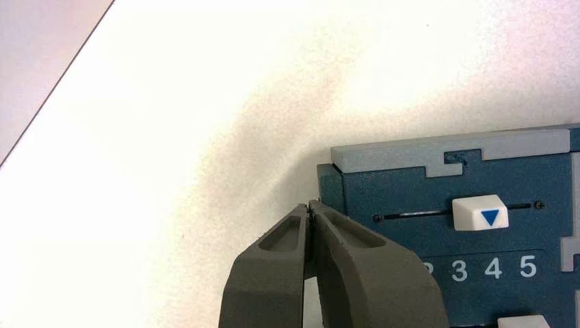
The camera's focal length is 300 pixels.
Prompt: nearer the camera? the point at (255, 254) or the point at (460, 123)
Response: The point at (255, 254) is nearer the lens.

Prompt: distance from camera to the point at (348, 234)? [centimeters]
Response: Approximately 10.2 cm.

Prompt: What distance is the point at (394, 288) from the camera at? [centimeters]
Response: I'd say 7.0 cm.

Prompt: Estimate the camera's range to the point at (333, 244). [centimeters]
Response: Depth: 9.5 cm.

Prompt: Am I right that the point at (517, 92) is closer to the camera than the point at (286, 230), or not? Answer yes or no.
Response: no

